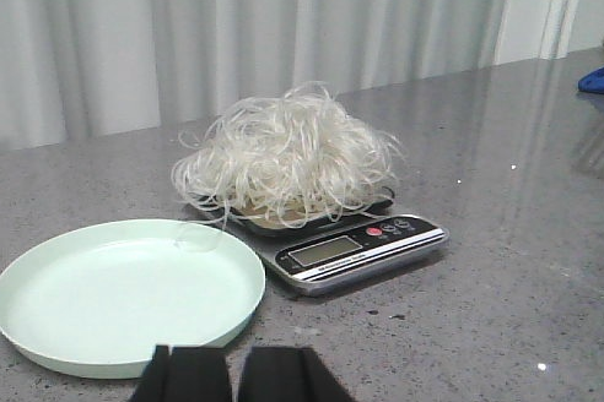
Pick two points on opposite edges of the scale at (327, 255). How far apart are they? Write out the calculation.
True span ≈ 14.7 cm
Opposite edges: (260, 258), (447, 239)
Span in the image = √((447 − 260)² + (258 − 239)²) = 188 px
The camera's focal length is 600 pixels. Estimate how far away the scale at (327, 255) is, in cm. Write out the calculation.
Distance from the camera = focal length × true span / span in the image = 600 × 14.7 / 188 = 46.9 cm
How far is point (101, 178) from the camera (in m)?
0.643
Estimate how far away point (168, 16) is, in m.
0.784
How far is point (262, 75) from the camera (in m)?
0.883
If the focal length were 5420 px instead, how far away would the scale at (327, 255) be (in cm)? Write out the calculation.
Distance from the camera = focal length × true span / span in the image = 5420 × 14.7 / 188 = 423.8 cm
